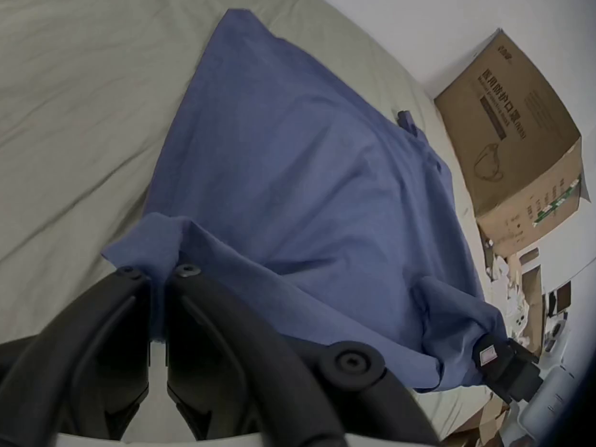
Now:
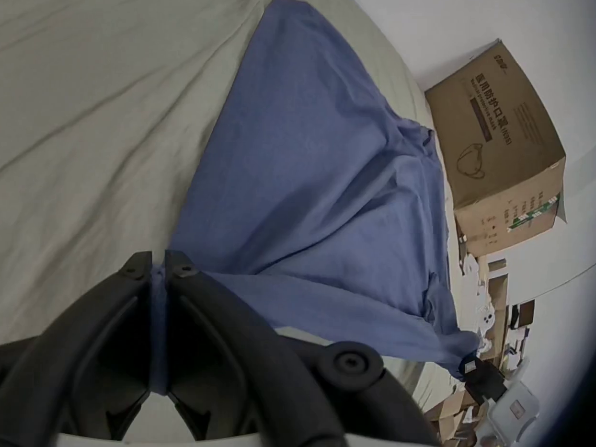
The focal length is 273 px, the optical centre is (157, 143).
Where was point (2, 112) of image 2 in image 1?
out of view
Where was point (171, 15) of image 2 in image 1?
[148, 93]
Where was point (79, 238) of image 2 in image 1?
hidden
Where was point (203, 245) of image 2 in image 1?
hidden
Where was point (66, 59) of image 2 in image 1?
[47, 157]
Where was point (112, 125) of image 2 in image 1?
[91, 219]
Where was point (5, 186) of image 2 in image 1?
[1, 277]
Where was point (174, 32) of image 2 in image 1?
[150, 112]
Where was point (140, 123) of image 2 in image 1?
[117, 214]
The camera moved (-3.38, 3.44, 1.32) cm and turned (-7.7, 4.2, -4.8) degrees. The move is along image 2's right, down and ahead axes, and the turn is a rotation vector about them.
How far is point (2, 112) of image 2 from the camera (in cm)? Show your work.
Match in image 1: out of view, so can't triangulate
Depth by eye ≈ 14.4 cm
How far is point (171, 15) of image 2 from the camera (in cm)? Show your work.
Match in image 1: (148, 93)
Lens distortion: too large to triangulate
Depth by eye ≈ 23.0 cm
